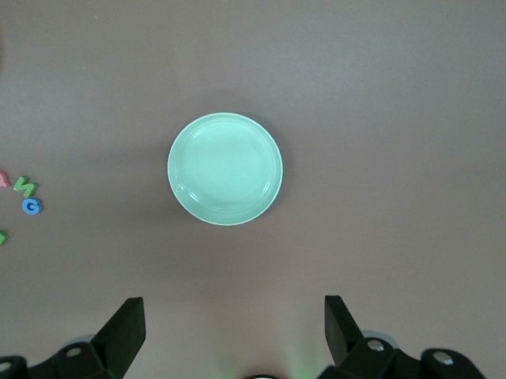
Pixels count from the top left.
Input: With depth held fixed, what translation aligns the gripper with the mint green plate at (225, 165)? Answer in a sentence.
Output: Before approaching the mint green plate, the arm must first move 3.7 centimeters to the left and 6.0 centimeters up.
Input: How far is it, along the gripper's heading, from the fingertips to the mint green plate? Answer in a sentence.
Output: Projected onto the approach axis, the distance from the fingertips to the mint green plate comes to 39.3 centimeters.
